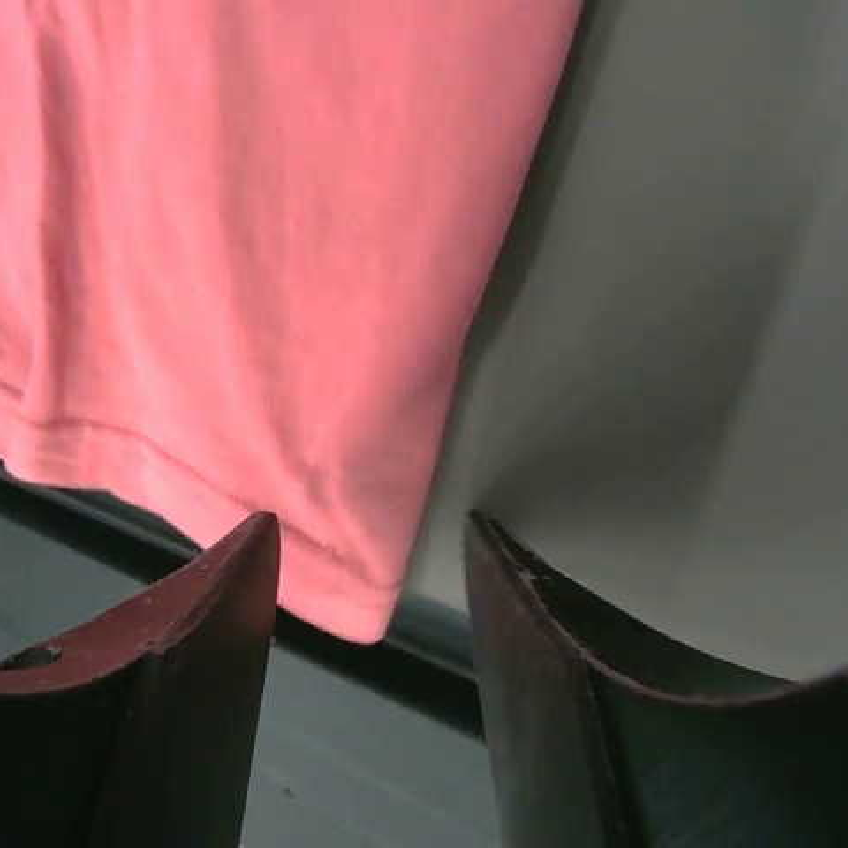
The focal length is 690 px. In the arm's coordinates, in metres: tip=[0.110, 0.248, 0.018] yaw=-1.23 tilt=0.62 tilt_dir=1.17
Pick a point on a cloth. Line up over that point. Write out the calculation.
Cloth: at (179, 242)
Going straight down, the gripper lands at: (380, 514)
Offset right in the image ≈ -0.048 m
Offset up in the image ≈ 0.054 m
Image right, in the arm's axes = (cos(yaw), sin(yaw)) = (cos(-1.23), sin(-1.23)) = (0.334, -0.942)
Image up, in the arm's axes = (-sin(yaw), cos(yaw)) = (0.942, 0.334)
Move = offset right * image right + offset up * image up = -0.048 * (0.334, -0.942) + 0.054 * (0.942, 0.334) = (0.035, 0.063) m
New position = tip + move = (0.110, 0.248) + (0.035, 0.063) = (0.145, 0.311) m
Length of the move = sqrt(0.035^2 + 0.063^2) = 0.072 m
Lined up already (within 0.02 m)? 0.072 >= 0.02, so no
